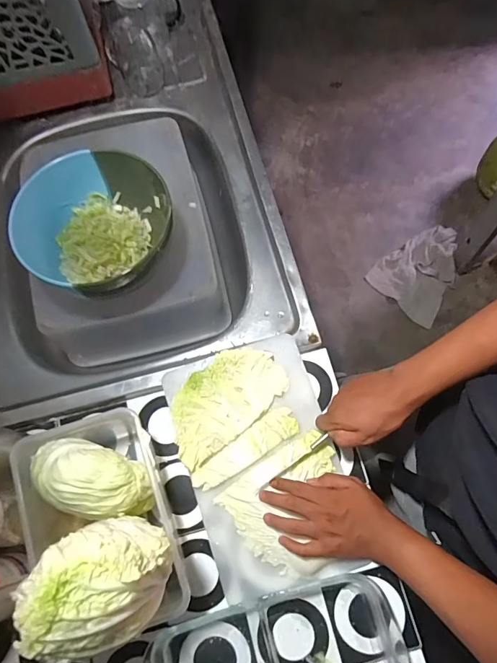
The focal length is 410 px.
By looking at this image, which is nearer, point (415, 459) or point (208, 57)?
point (415, 459)

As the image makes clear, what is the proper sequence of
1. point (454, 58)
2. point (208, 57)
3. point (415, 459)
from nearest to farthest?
point (415, 459)
point (208, 57)
point (454, 58)

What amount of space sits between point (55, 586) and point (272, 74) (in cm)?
187.9

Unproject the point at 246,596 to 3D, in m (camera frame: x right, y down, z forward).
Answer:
(-0.003, 0.330, 0.475)

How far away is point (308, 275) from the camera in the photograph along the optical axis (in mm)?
1480

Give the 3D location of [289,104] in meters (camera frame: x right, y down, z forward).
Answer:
(0.169, -0.897, 1.775)

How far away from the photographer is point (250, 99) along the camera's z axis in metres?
1.75

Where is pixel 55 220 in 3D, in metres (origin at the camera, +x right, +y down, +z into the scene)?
(-0.265, -0.148, 0.600)

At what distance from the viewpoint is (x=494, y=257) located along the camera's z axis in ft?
4.76

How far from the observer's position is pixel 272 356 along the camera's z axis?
57.9 centimetres

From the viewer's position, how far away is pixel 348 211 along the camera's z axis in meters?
1.61

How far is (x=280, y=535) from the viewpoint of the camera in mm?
496

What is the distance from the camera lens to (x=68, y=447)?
438mm

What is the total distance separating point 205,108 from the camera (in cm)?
76.5

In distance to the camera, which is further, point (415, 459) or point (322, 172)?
point (322, 172)

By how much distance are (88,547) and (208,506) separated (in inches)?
9.28

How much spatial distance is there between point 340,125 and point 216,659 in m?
1.76

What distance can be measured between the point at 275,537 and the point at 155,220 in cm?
47.1

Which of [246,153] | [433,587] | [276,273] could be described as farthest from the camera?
[246,153]

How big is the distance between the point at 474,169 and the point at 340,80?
25.56 inches

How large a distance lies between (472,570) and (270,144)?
1.63m

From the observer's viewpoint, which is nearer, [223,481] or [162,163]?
[223,481]

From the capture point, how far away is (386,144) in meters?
1.69
